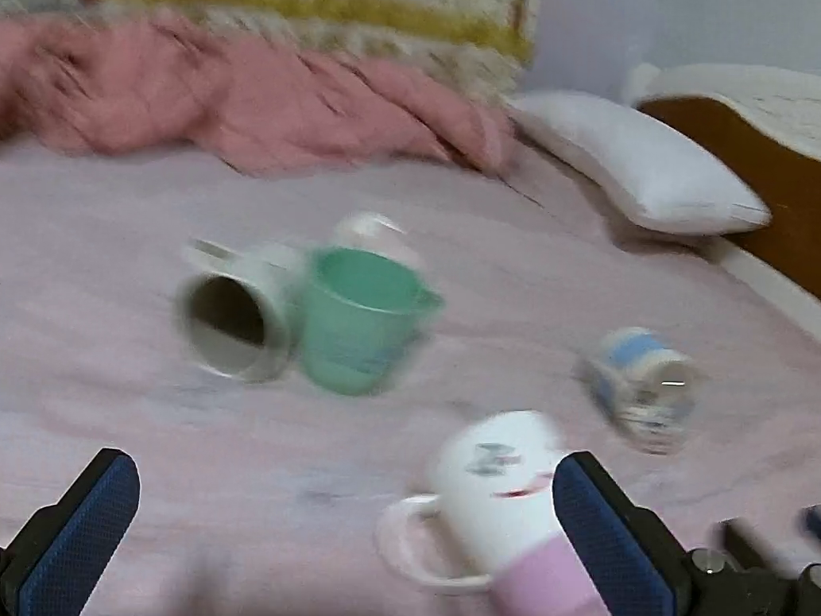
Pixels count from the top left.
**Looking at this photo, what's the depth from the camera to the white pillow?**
72.9 centimeters

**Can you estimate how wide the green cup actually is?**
8.4 centimeters

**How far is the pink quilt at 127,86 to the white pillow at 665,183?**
104.7 centimeters

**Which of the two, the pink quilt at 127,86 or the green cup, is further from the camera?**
the pink quilt

